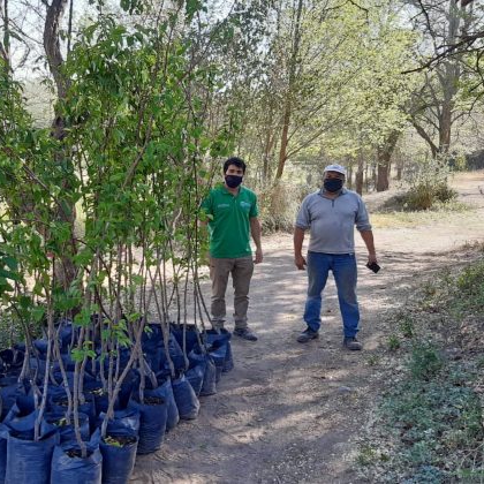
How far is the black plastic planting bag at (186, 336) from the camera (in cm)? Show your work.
Edge pixels: (170, 331), (199, 331)
Physical size ≈ 24.0 cm
Size in pixels = 199 - 170 = 29 px
Focal length ≈ 540 px
Distance from the camera = focal length · physical size / size in pixels = 540 · 24.0 / 29 = 446.9 cm
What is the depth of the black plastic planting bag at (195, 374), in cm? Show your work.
Edge pixels: (198, 354), (198, 396)
Physical size ≈ 29.4 cm
Size in pixels = 396 - 354 = 42 px
Distance from the camera = focal length · physical size / size in pixels = 540 · 29.4 / 42 = 378.0 cm
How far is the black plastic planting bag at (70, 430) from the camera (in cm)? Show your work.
Edge pixels: (55, 424), (90, 424)
Physical size ≈ 19.3 cm
Size in pixels = 90 - 55 = 35 px
Distance from the camera = focal length · physical size / size in pixels = 540 · 19.3 / 35 = 297.8 cm
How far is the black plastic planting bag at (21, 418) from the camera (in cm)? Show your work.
Edge pixels: (22, 399), (22, 437)
Physical size ≈ 21.4 cm
Size in pixels = 437 - 399 = 38 px
Distance from the camera = focal length · physical size / size in pixels = 540 · 21.4 / 38 = 304.1 cm
